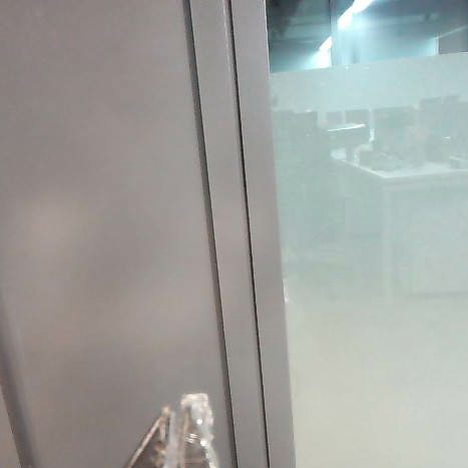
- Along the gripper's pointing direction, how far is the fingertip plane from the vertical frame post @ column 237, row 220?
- around 24.4 cm
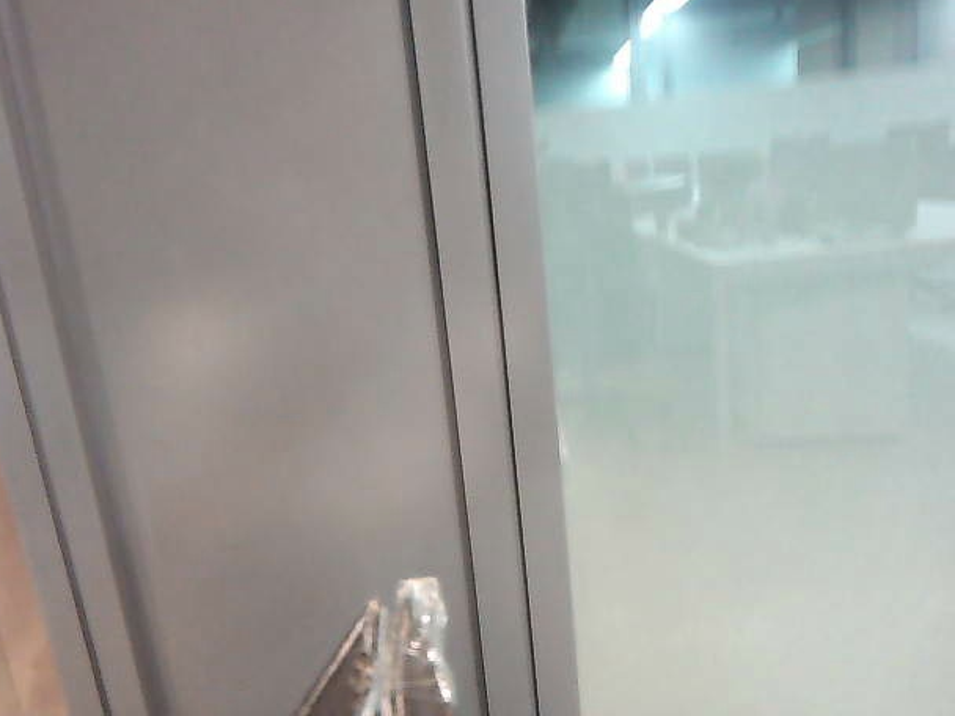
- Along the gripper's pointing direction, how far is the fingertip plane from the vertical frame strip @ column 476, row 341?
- around 24.0 cm
